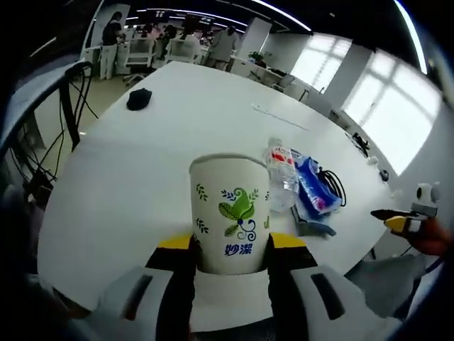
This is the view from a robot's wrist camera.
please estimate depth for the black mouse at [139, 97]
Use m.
roughly 0.286m

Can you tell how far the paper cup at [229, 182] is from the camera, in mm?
roughly 94mm

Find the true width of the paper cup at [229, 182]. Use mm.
roughly 55mm

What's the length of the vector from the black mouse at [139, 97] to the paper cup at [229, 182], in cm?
roughly 34.7cm

